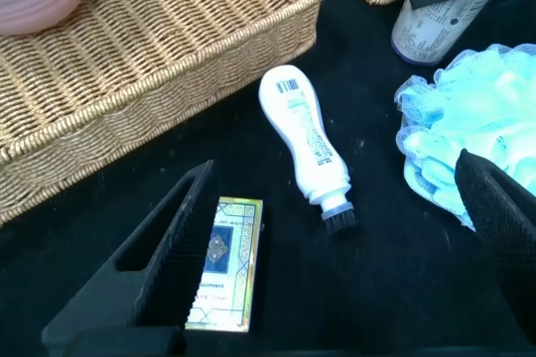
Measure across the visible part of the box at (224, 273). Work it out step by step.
True size ≈ 9.6 cm
Edge pixels: (218, 331), (232, 197)
Size in pixels = √((232 - 218)² + (331 - 197)²) = 135 px
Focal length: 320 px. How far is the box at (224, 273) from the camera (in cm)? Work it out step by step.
Distance from the camera = focal length · true size / size in pixels = 320 · 9.6 / 135 = 22.8 cm
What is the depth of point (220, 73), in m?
0.267
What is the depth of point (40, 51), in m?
0.276
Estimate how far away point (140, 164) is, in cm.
27.0
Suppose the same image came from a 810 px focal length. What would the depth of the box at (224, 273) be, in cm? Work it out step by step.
Distance from the camera = focal length · true size / size in pixels = 810 · 9.6 / 135 = 57.6 cm
